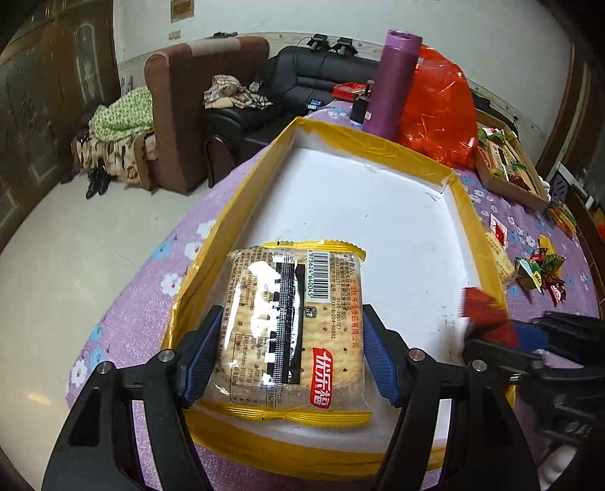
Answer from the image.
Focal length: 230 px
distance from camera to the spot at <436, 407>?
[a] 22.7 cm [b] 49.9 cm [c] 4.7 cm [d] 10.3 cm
[c] 4.7 cm
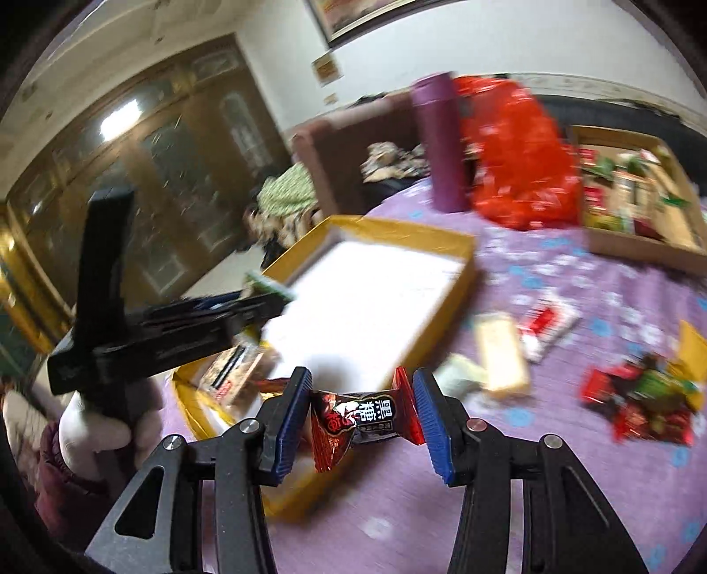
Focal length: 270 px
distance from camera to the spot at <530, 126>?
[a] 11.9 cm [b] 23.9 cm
[b] 23.9 cm
